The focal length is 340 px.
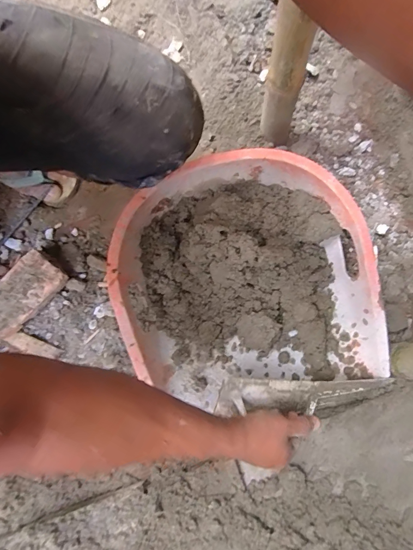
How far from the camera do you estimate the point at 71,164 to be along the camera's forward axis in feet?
1.486

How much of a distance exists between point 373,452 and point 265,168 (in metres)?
0.503

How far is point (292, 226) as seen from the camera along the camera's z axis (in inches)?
21.99

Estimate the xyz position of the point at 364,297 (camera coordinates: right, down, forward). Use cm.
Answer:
(27.0, 3.8, 54.5)

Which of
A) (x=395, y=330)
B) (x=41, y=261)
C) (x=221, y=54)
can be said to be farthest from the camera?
(x=221, y=54)

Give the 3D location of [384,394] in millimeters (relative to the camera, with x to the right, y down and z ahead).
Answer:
(306, 205, 540)

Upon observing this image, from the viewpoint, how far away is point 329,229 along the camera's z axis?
1.817 ft

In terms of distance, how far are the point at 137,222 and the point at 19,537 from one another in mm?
508

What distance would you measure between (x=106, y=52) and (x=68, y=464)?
0.407 meters

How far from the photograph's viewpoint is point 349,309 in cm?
56.9

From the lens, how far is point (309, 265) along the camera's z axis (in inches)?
22.96

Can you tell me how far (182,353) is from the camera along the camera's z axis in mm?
586

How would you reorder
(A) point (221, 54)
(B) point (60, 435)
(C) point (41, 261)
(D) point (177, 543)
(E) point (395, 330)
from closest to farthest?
(B) point (60, 435) < (D) point (177, 543) < (E) point (395, 330) < (C) point (41, 261) < (A) point (221, 54)

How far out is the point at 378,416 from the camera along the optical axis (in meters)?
0.529

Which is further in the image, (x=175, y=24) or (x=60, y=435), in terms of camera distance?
(x=175, y=24)

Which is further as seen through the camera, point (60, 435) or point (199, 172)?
point (199, 172)

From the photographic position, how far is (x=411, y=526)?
0.480 meters

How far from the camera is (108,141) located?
42.2cm

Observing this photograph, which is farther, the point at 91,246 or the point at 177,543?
the point at 91,246

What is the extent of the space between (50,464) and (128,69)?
39.5 cm

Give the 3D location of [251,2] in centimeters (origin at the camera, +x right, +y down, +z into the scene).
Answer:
(10.7, -61.1, 76.6)

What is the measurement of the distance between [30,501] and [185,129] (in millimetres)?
619

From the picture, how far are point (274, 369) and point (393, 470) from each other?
0.246 m
